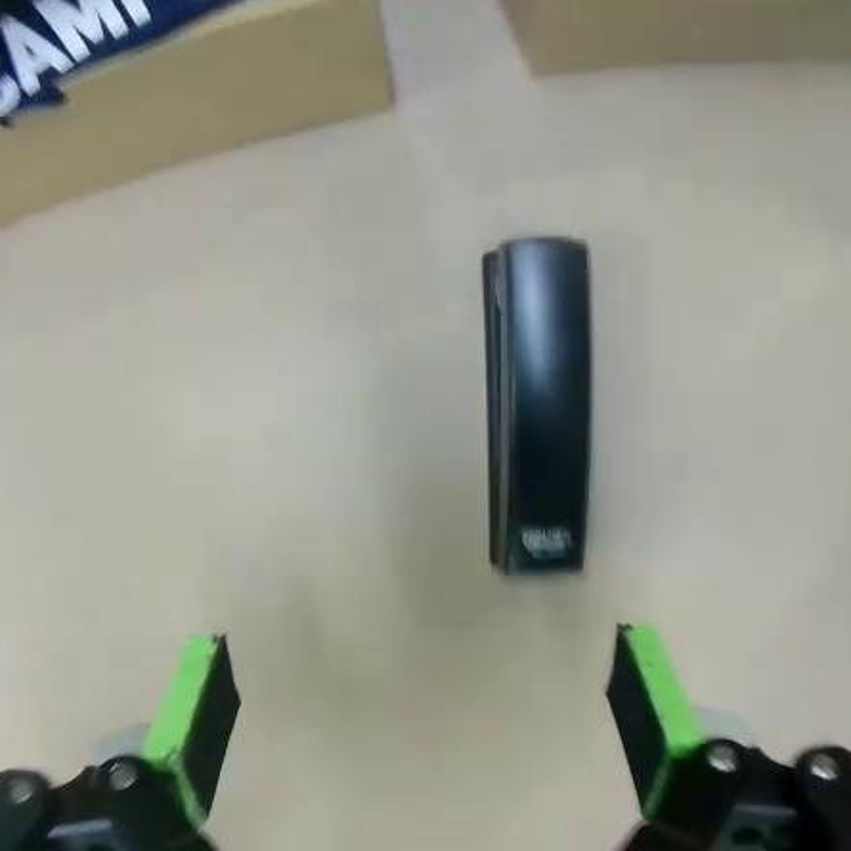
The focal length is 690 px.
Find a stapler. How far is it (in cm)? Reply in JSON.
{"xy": [540, 431], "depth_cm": 21.6}
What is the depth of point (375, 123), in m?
0.258
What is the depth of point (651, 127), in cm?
25.1
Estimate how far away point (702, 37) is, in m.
0.224
